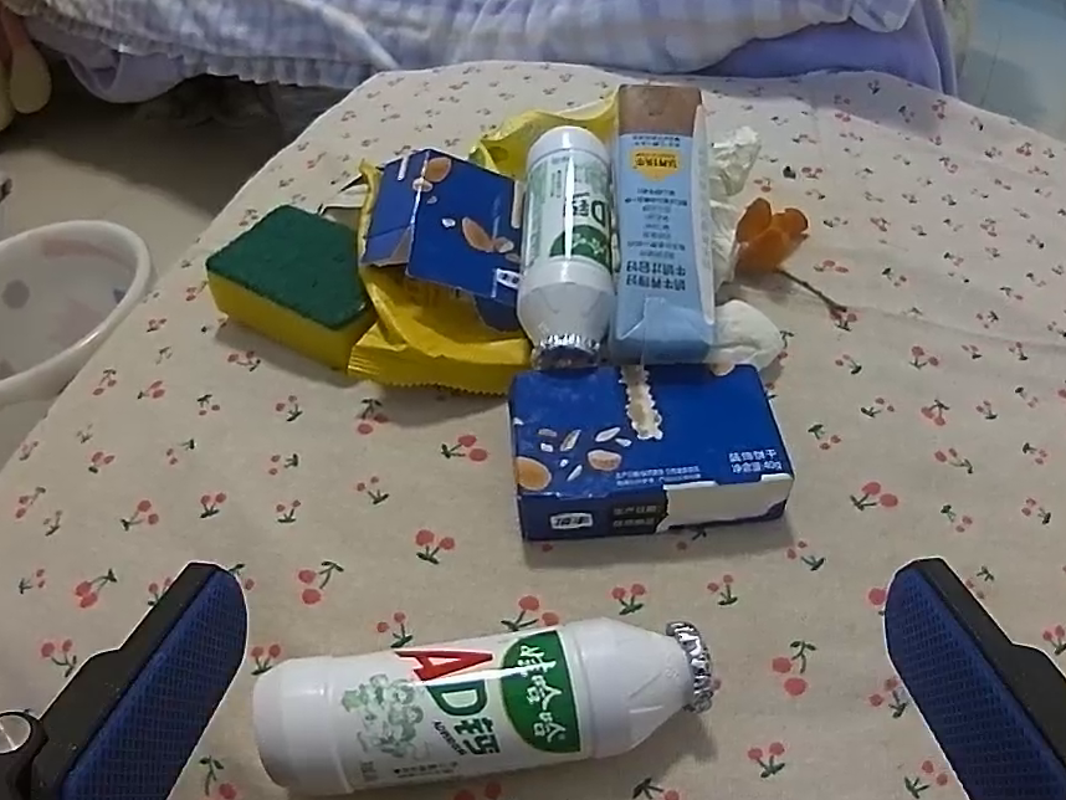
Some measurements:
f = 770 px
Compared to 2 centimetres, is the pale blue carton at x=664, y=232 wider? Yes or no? yes
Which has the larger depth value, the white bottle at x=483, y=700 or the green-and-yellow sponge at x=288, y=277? green-and-yellow sponge
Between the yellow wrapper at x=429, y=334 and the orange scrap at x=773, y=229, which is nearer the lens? yellow wrapper
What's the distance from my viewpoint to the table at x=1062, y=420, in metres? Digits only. 0.300
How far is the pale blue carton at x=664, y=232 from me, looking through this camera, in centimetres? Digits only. 28.2
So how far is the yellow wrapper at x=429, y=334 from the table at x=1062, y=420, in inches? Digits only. 11.2
